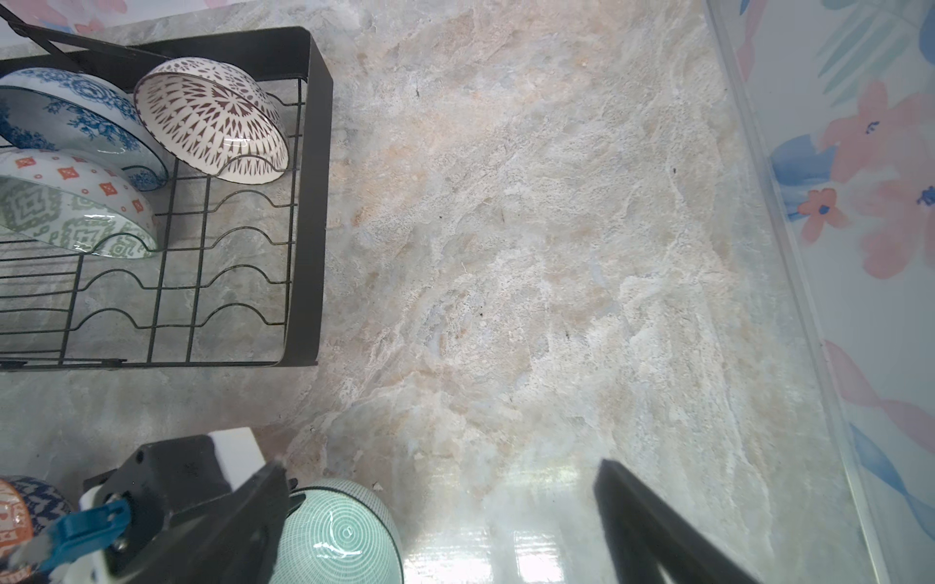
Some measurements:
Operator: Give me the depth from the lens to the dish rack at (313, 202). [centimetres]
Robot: 30.0
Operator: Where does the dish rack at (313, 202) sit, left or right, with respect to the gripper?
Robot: left
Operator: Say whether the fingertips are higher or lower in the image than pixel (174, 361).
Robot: lower
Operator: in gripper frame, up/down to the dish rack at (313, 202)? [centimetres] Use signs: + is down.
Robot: -2.1
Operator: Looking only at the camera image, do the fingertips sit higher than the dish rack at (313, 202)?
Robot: no
